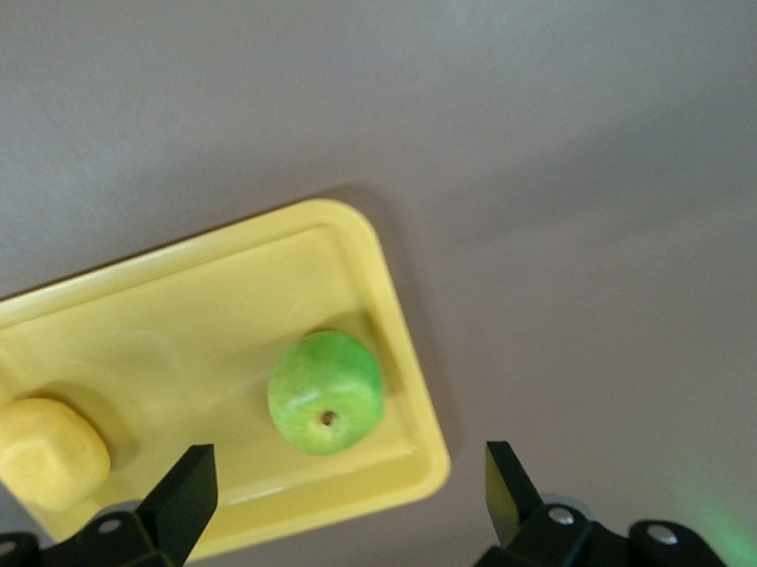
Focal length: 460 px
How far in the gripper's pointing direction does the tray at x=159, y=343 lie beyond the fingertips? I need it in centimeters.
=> That'd be 17.6 cm.
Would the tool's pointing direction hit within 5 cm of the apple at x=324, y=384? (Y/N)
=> Y
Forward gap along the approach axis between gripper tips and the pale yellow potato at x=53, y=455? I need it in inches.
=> Around 5.7 in to go.
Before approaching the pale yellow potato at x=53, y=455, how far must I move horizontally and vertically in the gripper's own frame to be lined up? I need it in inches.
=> Go 8.5 in to the left and 3.0 in down.
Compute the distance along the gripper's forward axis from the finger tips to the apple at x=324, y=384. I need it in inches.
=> About 4.8 in.
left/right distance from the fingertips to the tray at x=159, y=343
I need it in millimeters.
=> Probably 152 mm to the left.
